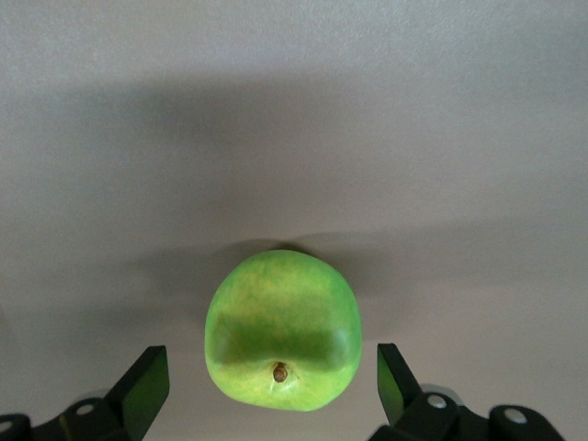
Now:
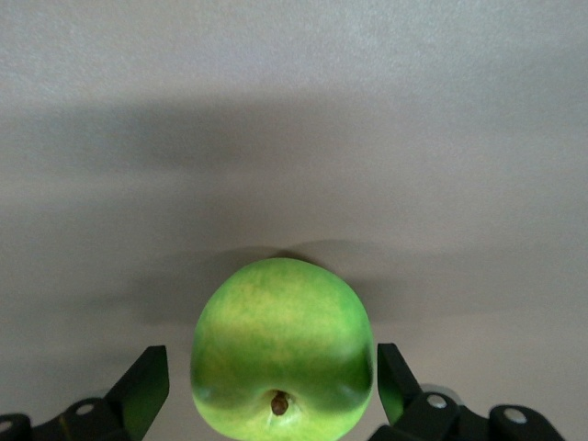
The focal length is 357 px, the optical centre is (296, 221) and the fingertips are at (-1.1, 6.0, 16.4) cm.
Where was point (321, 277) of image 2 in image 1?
[314, 267]
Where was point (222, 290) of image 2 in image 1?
[231, 279]
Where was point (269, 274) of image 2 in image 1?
[270, 264]
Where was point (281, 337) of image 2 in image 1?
[281, 318]
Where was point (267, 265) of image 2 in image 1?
[269, 256]
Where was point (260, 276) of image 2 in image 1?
[263, 266]
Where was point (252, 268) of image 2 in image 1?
[255, 259]
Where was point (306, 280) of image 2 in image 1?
[301, 270]
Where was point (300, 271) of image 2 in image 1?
[297, 262]
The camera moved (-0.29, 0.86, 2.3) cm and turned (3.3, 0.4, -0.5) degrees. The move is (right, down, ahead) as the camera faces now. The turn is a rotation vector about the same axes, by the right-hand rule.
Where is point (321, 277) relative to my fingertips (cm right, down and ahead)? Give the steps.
Same point in image 1: (314, 267)
Lens distortion: small, but the shift is too small to rely on once the turn is undone
Depth: about 15.1 cm
Right of the camera = (x - centre x) * depth / focal length = (321 - 296) * 15.1 / 357 = 1.1 cm
Down from the camera = (y - centre y) * depth / focal length = (277 - 221) * 15.1 / 357 = 2.4 cm
From the fingertips = (right, down, depth) - fingertips = (1.1, 2.4, 15.1) - (-1.1, 6.0, 16.4) = (2.2, -3.6, -1.3) cm
If I closed now, would that point be between the fingertips? no
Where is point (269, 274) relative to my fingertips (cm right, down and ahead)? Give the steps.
Same point in image 1: (270, 264)
Lens distortion: small
Corrected for the turn = (270, 264) rotated by (-3.3, -0.4, 0.5) degrees = (267, 285)
Disparity in y = 285 - 274 = 11 px
Pixels from centre = 285 - 221 = 64 px
Depth = (focal length * move down - pixels from centre * move ahead) / disparity = (357 * 0.86 - 64 * 2.3) / 11 = (307.02 - 147.2) / 11 = 159.82 / 11 = 14.5 cm
Right of the camera = (x - centre x) * depth / focal length = (269 - 296) * 14.5 / 357 = -1.1 cm
Down from the camera = (y - centre y) * depth / focal length = (274 - 221) * 14.5 / 357 = 2.2 cm
From the fingertips = (right, down, depth) - fingertips = (-1.1, 2.2, 14.5) - (-1.1, 6.0, 16.4) = (0.0, -3.8, -1.9) cm
If I closed now, would that point be between the fingertips? no
